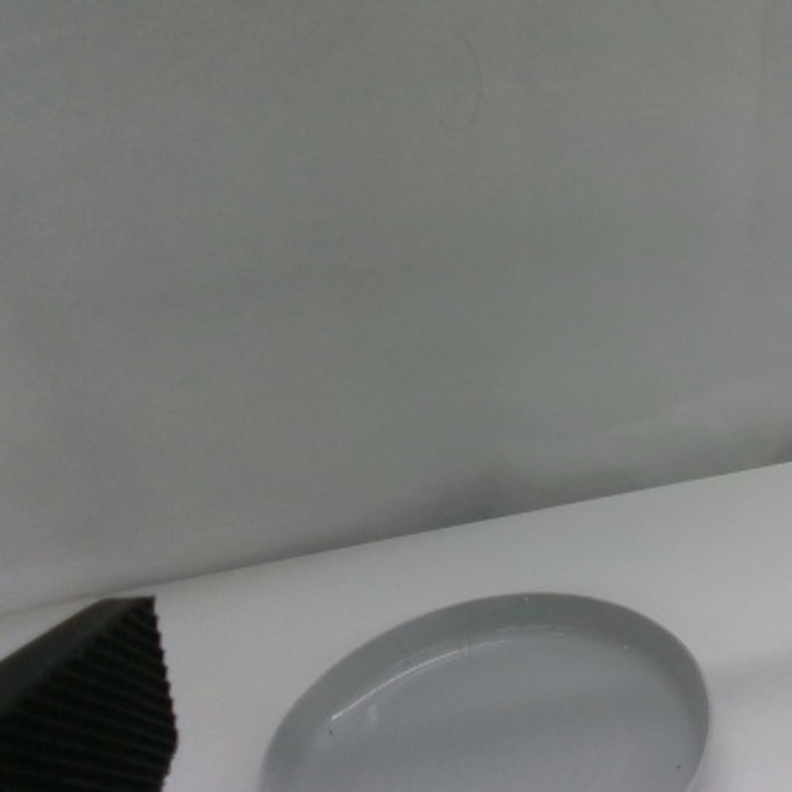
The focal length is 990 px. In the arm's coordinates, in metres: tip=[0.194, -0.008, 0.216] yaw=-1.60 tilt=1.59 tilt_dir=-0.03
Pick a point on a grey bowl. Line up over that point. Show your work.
Grey bowl: at (491, 694)
Going straight down, the gripper lands: below the picture
Offset right in the picture ≈ -0.060 m
Offset up in the picture ≈ 0.287 m
Picture right, in the arm's axes = (cos(yaw), sin(yaw)) = (cos(-1.60), sin(-1.60)) = (-0.029, -1.000)
Picture up, in the arm's axes = (-sin(yaw), cos(yaw)) = (1.000, -0.029)
Move = offset right × picture right + offset up × picture up = -0.060 × (-0.029, -1.000) + 0.287 × (1.000, -0.029) = (0.289, 0.052) m
Goal = tip + move = (0.194, -0.008) + (0.289, 0.052) = (0.483, 0.044) m
Distance to move = √(0.289² + 0.052²) = 0.294 m
Lined up already (within 0.02 m)? 0.294 ≥ 0.02, so no
